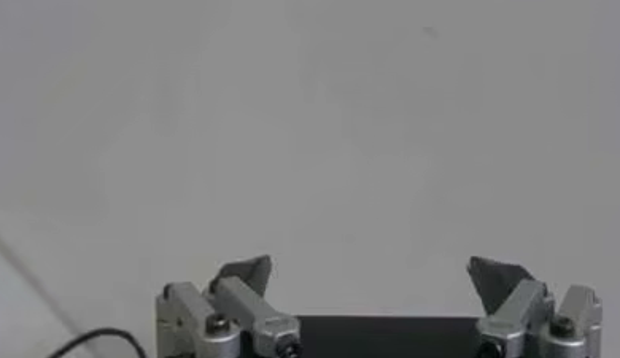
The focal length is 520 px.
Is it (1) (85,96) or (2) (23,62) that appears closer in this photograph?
(1) (85,96)

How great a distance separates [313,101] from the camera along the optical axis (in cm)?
42.1

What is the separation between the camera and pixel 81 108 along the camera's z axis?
0.60 metres

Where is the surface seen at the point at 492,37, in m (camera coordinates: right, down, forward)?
(0.122, -0.094, 0.334)

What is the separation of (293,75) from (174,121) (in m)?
0.15

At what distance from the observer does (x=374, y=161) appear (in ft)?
1.28

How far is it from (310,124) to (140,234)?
241 mm

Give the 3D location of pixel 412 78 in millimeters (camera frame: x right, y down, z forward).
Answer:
(75, -73, 370)

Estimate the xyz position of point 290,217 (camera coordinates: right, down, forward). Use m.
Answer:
(-0.016, 0.031, 0.442)

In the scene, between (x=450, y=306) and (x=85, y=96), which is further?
(x=85, y=96)

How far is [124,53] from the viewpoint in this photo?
55.6 centimetres

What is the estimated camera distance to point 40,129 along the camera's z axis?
653 mm

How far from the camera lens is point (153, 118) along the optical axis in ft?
1.76

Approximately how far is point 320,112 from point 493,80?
140mm

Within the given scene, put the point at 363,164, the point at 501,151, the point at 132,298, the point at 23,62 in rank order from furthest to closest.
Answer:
1. the point at 23,62
2. the point at 132,298
3. the point at 363,164
4. the point at 501,151

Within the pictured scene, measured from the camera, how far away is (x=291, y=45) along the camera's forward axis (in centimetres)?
43.0

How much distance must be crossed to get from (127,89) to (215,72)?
129mm

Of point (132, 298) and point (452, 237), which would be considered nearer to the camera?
point (452, 237)

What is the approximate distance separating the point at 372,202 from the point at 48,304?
0.46m

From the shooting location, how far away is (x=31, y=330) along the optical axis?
2.019ft

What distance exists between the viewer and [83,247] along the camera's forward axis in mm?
614

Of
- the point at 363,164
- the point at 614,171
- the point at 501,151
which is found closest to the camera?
the point at 614,171

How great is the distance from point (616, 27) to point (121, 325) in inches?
21.34
